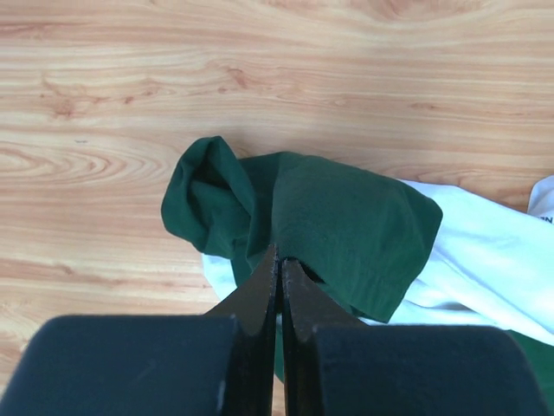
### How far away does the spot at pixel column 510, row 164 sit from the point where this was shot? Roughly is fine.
approx. 32 centimeters

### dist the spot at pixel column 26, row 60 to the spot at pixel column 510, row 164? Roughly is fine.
approx. 49 centimeters

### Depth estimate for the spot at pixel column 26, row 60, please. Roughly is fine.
approx. 34 centimeters

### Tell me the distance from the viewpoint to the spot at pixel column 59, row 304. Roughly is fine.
approx. 36 centimeters

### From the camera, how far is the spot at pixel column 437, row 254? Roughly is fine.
approx. 29 centimeters

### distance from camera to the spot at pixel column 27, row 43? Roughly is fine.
approx. 34 centimeters

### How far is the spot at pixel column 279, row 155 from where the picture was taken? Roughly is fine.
approx. 32 centimeters

